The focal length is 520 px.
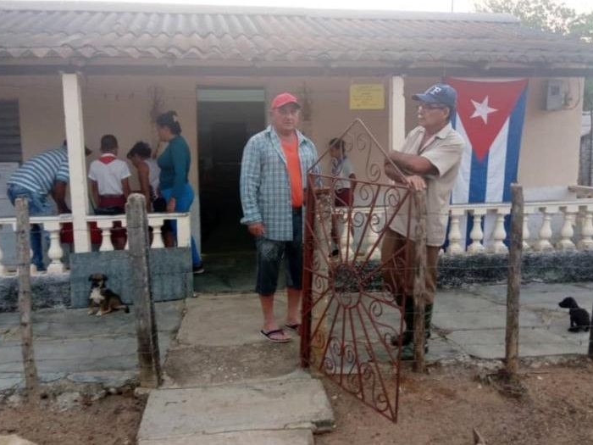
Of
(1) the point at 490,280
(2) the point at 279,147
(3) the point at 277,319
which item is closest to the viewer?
(2) the point at 279,147

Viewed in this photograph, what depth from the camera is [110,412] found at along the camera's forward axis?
3067 mm

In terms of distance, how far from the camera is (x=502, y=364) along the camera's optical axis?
3560mm

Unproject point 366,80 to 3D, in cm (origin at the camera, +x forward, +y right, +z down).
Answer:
(645, 87, -178)

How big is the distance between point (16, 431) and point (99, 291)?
2083 mm

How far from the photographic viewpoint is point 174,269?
5201mm

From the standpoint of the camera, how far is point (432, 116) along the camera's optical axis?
3.34m

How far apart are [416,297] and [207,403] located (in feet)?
4.68

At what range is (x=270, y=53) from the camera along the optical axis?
4.83m

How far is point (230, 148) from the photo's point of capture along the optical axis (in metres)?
9.47

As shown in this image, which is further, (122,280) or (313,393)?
(122,280)

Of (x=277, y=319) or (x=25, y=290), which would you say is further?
(x=277, y=319)

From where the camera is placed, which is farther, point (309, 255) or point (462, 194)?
point (462, 194)

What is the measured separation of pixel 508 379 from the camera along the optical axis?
130 inches

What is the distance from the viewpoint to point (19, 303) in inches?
122

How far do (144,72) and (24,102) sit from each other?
6.54 feet

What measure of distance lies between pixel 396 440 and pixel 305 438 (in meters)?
0.49

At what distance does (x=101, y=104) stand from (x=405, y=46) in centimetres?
368

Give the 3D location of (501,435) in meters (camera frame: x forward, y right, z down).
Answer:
(2.81, 1.11, 1.15)

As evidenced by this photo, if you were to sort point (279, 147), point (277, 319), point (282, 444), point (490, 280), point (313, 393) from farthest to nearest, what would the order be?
point (490, 280), point (277, 319), point (279, 147), point (313, 393), point (282, 444)

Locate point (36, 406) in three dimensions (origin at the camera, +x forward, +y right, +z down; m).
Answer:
(3.11, -1.58, 1.12)

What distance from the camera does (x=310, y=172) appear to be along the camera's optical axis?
336 centimetres

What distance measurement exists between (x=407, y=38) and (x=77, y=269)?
4.47 metres
